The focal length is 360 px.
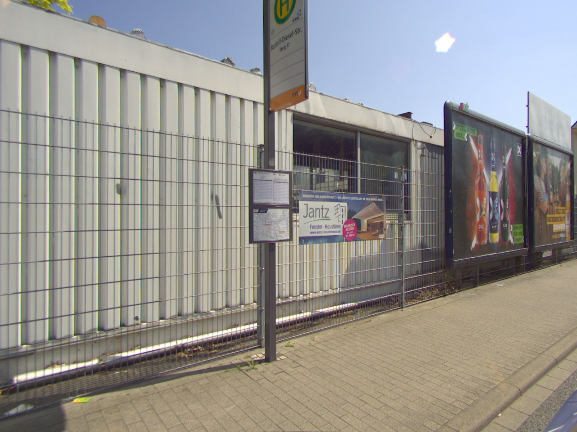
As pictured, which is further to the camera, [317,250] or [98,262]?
[317,250]

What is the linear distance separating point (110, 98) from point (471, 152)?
5.98 m

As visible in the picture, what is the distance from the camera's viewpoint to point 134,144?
11.5 feet

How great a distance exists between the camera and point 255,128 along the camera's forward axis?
386 centimetres

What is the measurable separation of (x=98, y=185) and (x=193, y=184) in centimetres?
88

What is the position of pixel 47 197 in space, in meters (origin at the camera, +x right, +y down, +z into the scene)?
(-1.95, -0.15, 2.97)

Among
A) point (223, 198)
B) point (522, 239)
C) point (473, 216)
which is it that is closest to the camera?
point (223, 198)

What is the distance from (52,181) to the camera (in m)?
3.02

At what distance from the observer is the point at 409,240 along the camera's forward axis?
20.2 ft

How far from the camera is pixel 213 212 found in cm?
392

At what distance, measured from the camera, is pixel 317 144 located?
264 inches

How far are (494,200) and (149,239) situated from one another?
262 inches

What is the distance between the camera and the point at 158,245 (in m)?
3.65

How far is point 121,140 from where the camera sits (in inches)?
135

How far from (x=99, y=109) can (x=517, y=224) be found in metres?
8.27

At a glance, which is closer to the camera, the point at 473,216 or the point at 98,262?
the point at 98,262

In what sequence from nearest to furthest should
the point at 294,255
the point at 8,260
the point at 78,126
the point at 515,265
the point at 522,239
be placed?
1. the point at 8,260
2. the point at 78,126
3. the point at 294,255
4. the point at 522,239
5. the point at 515,265

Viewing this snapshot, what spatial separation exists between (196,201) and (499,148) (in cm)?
654

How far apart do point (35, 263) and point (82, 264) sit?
33 centimetres

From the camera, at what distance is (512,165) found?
771cm

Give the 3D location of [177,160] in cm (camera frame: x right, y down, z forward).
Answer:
(-109, -53, 358)

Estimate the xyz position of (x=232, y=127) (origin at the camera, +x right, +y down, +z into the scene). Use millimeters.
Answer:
(-643, -993, 4173)
